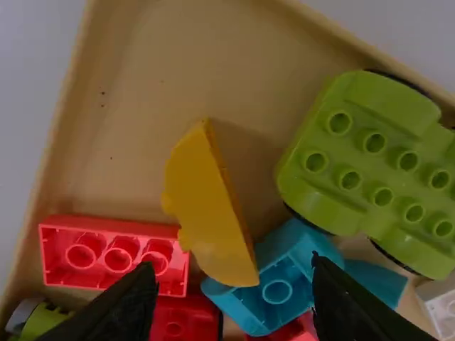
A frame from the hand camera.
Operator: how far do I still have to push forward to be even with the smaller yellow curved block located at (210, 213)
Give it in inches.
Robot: About 0.5 inches
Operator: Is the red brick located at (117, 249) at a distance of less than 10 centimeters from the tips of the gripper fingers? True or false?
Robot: True
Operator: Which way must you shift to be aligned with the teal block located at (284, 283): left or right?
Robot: Right
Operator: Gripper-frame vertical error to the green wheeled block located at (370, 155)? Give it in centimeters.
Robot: 3.3 centimeters up
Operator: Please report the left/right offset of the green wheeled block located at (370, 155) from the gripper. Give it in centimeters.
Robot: 5.0 centimeters right
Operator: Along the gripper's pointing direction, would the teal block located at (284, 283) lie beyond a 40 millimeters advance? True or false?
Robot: False
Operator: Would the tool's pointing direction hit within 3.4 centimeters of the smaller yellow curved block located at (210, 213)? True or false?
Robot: True
